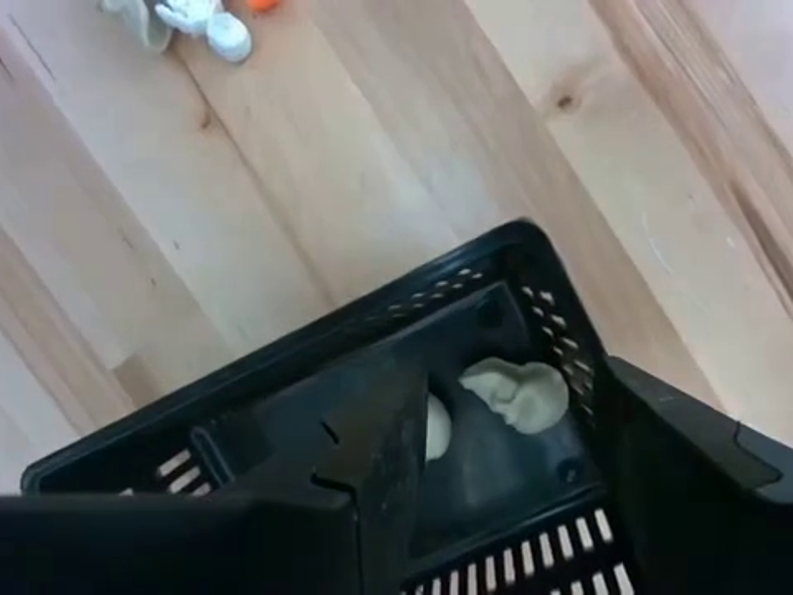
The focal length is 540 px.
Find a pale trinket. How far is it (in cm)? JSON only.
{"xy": [517, 397], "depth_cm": 16.9}
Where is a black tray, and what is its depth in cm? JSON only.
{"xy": [329, 333], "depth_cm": 13.2}
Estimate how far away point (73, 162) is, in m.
0.191
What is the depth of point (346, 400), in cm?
19.0
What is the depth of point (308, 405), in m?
0.191
